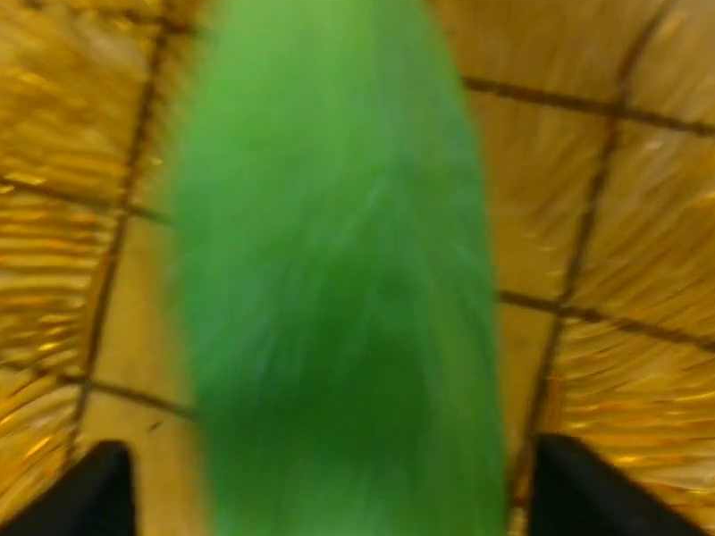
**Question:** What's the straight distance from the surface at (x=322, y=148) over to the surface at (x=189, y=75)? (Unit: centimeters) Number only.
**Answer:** 3.3

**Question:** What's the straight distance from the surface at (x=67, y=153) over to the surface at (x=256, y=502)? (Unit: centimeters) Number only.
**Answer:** 8.7

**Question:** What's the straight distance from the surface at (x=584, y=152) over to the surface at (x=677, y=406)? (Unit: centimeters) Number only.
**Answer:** 5.4

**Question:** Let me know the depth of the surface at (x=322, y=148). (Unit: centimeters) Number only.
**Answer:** 16.8

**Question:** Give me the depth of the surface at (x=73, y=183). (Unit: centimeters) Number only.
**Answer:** 17.6

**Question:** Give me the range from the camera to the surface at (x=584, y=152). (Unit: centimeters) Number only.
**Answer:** 16.7

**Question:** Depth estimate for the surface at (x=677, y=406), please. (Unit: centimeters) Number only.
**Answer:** 16.6

